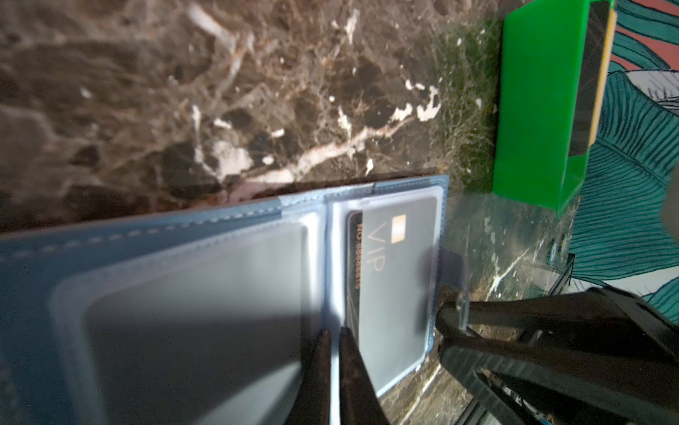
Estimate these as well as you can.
**Question:** How much distance separates the camera from the spot at pixel [373, 371]?
Options: 8 centimeters | 11 centimeters | 5 centimeters | 16 centimeters
**Answer:** 11 centimeters

**Question:** What distance separates the spot at pixel [413, 392] from the camera?
Options: 6 centimeters | 16 centimeters | 25 centimeters | 10 centimeters
**Answer:** 16 centimeters

**Question:** ok so the spot at pixel [361, 54] and the spot at pixel [584, 259], which one is further away from the camera in this shot
Options: the spot at pixel [361, 54] | the spot at pixel [584, 259]
**Answer:** the spot at pixel [584, 259]

**Question:** What distance is the spot at pixel [406, 127] from the camera at?
Options: 18 centimeters | 11 centimeters | 7 centimeters
**Answer:** 11 centimeters

**Question:** How far is the spot at pixel [264, 201] from where the picture was taken?
Options: 7 centimeters | 13 centimeters | 4 centimeters | 24 centimeters
**Answer:** 7 centimeters

**Question:** How much distance lies between the spot at pixel [373, 371] and the spot at pixel [264, 201], point to point?
Options: 9 centimeters | 5 centimeters
**Answer:** 9 centimeters

